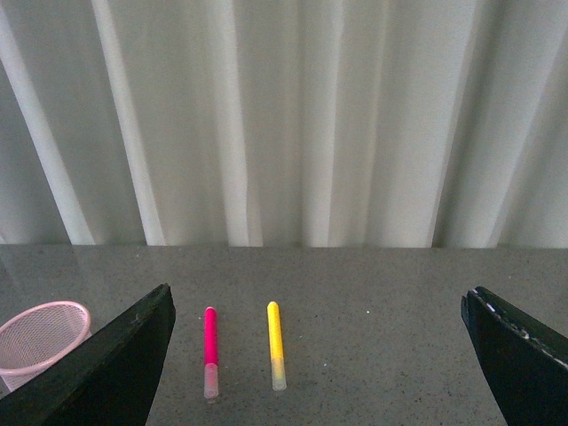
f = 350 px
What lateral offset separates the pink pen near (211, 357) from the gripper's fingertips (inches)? 3.8 left
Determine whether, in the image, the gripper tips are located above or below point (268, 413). above
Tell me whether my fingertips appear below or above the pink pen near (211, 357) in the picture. above
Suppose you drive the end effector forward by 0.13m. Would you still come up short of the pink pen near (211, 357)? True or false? true
